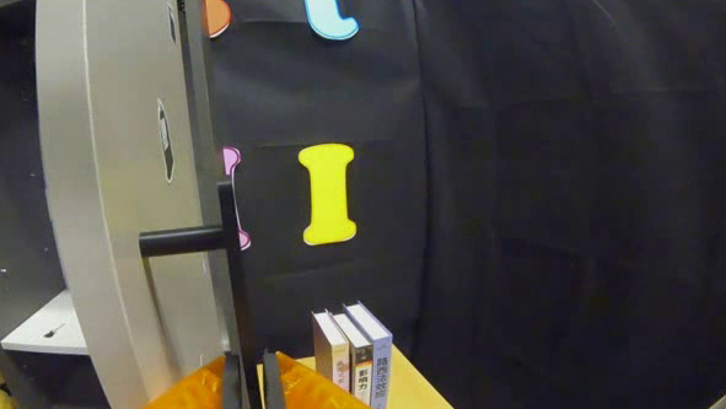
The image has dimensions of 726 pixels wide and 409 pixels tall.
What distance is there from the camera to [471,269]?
1007 millimetres

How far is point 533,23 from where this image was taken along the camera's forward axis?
70.7 cm

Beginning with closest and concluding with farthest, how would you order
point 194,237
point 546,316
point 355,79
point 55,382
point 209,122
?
1. point 194,237
2. point 209,122
3. point 55,382
4. point 546,316
5. point 355,79

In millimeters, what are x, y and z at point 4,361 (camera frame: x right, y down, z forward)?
(-477, 281, 341)

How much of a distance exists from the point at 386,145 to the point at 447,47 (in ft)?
1.17

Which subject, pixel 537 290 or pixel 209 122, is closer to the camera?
pixel 209 122

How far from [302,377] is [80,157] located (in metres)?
0.10

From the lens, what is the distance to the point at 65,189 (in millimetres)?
82

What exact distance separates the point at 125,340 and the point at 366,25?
3.648 feet

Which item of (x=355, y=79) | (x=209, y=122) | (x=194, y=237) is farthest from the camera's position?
(x=355, y=79)

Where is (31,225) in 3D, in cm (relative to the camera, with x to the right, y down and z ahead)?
(-52.5, 5.0, 46.7)

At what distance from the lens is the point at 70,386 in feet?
1.47

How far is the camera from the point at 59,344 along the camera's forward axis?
38.3cm

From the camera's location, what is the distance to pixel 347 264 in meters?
1.08

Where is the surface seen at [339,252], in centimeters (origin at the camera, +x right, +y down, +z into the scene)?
(-6.0, 14.8, 106.8)

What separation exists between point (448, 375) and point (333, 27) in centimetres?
115.9

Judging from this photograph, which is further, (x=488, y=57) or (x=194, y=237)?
(x=488, y=57)

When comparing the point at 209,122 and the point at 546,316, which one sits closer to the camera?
the point at 209,122

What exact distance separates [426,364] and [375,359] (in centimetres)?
67.4

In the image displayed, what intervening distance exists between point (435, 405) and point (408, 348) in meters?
0.57

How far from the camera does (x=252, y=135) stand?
91.6cm

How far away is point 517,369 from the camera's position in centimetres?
82.8

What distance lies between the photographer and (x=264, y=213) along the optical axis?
0.96 meters
